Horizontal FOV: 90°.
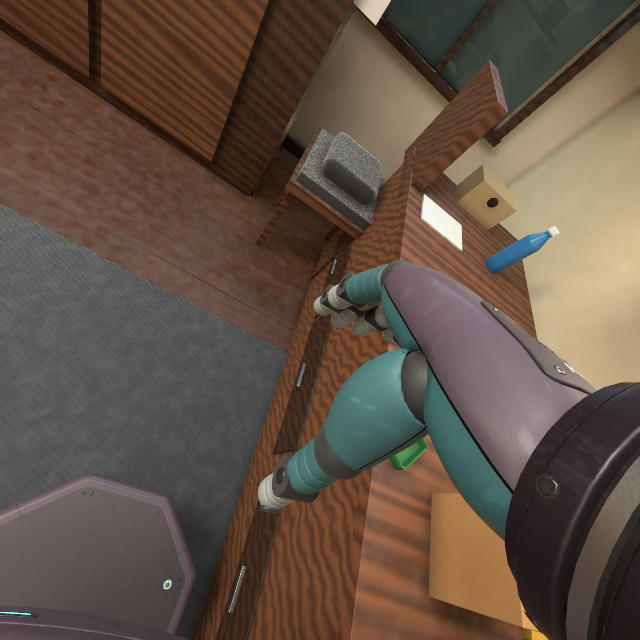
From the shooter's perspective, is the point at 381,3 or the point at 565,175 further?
the point at 565,175

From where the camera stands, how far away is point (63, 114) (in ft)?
4.719

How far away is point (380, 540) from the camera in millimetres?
603

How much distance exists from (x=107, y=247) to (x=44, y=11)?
1003 millimetres

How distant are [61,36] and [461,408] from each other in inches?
83.67

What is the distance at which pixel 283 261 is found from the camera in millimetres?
1793

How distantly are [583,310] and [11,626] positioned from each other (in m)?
1.683

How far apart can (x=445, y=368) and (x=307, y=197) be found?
1418mm

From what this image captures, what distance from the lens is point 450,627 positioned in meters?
0.609

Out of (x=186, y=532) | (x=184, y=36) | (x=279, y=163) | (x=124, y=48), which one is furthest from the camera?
(x=279, y=163)

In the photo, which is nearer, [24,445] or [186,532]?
[24,445]

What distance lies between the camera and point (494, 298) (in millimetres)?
1263

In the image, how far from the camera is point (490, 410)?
73mm

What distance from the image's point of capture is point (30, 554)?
2.287 ft

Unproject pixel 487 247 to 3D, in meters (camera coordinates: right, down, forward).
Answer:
(0.745, -0.323, 1.427)

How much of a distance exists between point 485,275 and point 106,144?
1.794 metres

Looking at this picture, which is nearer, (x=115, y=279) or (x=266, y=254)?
(x=115, y=279)

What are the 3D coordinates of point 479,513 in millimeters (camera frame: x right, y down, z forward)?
(37, 45, 75)

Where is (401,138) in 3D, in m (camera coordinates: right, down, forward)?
(0.515, -1.148, 2.028)

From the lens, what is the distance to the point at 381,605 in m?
0.556

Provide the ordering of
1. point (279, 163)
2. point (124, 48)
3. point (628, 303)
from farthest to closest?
point (279, 163), point (124, 48), point (628, 303)

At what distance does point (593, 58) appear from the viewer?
4.946 feet

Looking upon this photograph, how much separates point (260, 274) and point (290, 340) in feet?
1.253
